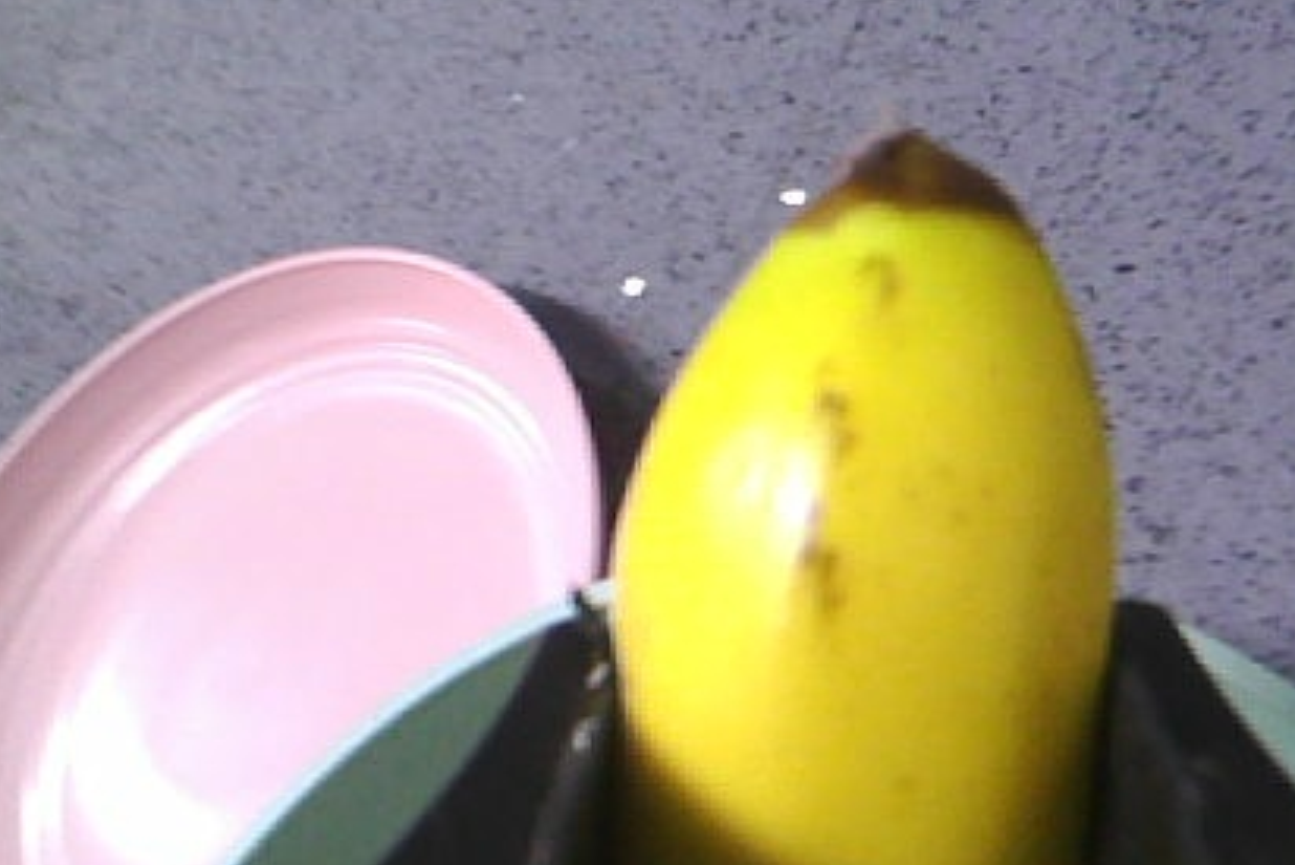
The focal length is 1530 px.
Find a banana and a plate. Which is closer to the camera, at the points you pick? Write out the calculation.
Banana: pixel (865, 539), depth ≈ 9.1 cm
Plate: pixel (322, 476), depth ≈ 36.6 cm
Comparison: 9.1 < 36.6
Answer: banana
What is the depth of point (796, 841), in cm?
9.0
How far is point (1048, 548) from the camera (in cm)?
9.5
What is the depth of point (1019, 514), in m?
0.094
